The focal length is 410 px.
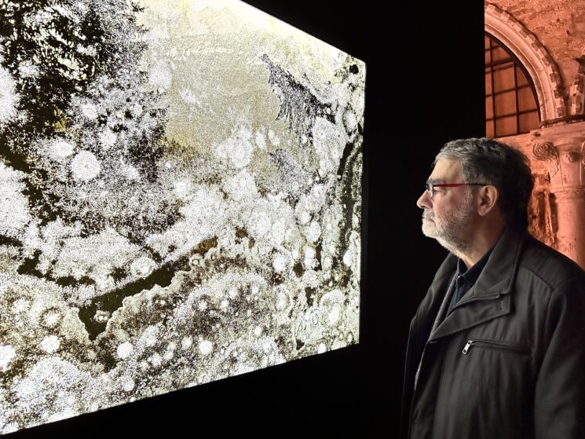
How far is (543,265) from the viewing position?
124 centimetres

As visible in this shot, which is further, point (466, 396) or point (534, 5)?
point (534, 5)

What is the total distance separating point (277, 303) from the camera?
1.63m

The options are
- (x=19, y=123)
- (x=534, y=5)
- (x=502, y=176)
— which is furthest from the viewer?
(x=534, y=5)

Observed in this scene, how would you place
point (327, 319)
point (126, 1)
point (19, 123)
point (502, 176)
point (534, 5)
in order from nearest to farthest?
point (19, 123), point (126, 1), point (502, 176), point (327, 319), point (534, 5)

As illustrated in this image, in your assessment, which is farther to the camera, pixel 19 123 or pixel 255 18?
pixel 255 18

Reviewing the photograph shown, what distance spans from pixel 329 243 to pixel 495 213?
70 centimetres

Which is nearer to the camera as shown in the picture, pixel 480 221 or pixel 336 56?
pixel 480 221

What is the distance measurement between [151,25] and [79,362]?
3.35 feet

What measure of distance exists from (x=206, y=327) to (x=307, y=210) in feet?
2.13

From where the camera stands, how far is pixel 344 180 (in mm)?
1940

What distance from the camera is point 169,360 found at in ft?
4.28

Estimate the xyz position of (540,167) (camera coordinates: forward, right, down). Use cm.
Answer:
(748, 459, -96)

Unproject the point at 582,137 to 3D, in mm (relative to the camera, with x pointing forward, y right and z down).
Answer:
(6498, 4663, -1326)

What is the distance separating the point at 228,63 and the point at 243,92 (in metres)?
0.11

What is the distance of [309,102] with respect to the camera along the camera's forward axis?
1764 mm

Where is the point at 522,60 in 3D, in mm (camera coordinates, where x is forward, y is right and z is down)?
(7155, 4073, -2821)

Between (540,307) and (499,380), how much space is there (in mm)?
250

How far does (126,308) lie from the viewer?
1208 mm

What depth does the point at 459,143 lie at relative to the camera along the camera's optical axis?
1.56 m

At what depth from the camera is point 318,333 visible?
179 cm

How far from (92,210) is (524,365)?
1318 mm

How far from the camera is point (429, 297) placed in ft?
5.30
